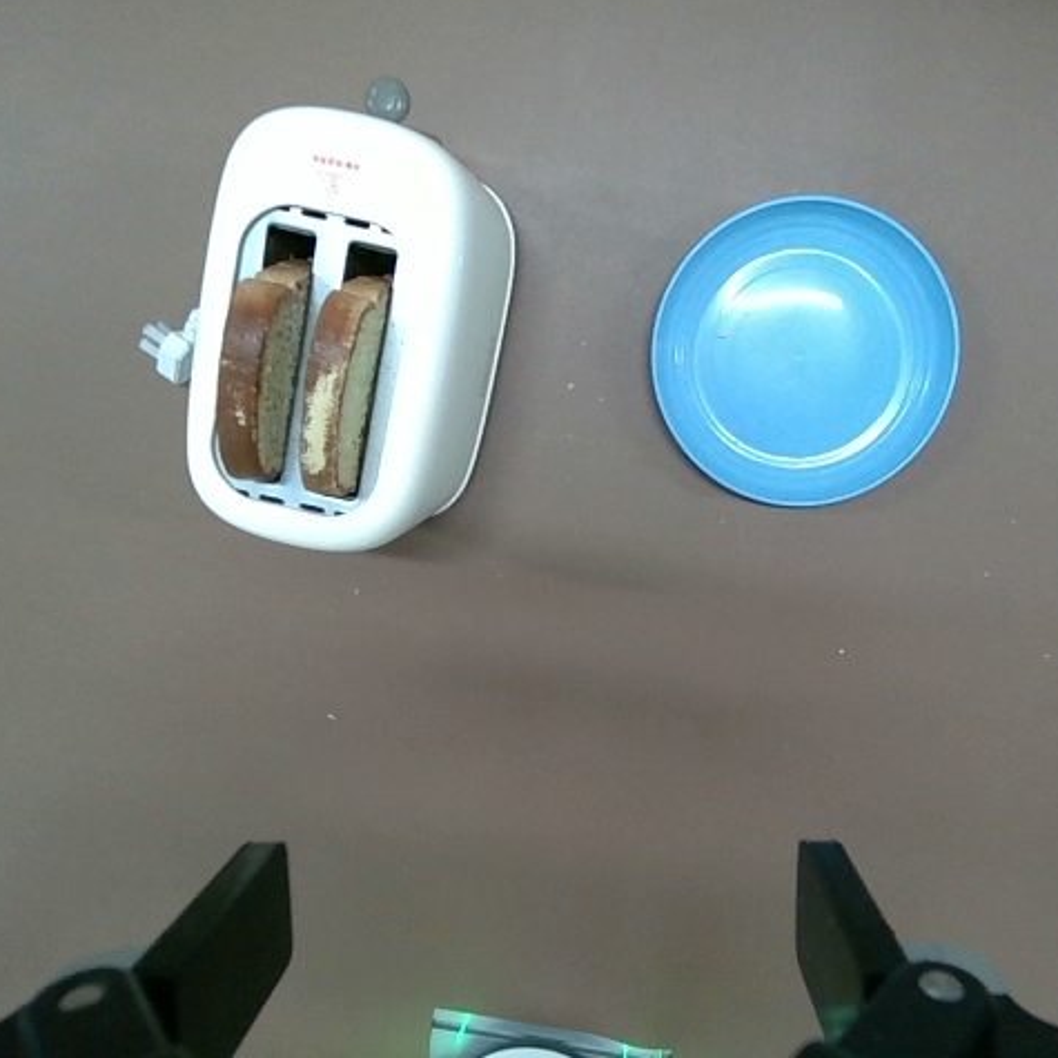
<question>From this photo, how wide is the plate at pixel (807, 321)?</question>
<answer>~197 millimeters.</answer>
<question>Range to the slice at pixel (263, 335)?</question>
<answer>~372 millimeters.</answer>
<question>Could you tell me how far apart the plate at pixel (807, 321) and the slice at pixel (263, 335) really are?</question>
<answer>~349 millimeters.</answer>
<question>please estimate depth for the plate at pixel (807, 321)</question>
<answer>~570 millimeters.</answer>
